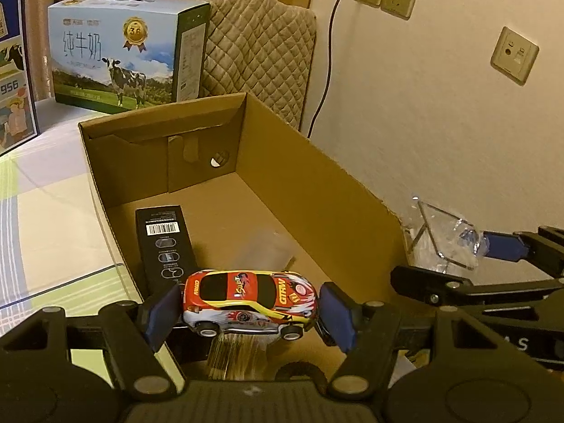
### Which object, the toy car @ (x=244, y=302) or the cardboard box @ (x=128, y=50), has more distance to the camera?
the cardboard box

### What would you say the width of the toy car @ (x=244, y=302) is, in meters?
about 0.028 meters

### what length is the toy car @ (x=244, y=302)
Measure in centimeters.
about 5.6 centimeters

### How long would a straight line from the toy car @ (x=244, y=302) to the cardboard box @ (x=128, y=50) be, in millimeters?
about 482 millimeters

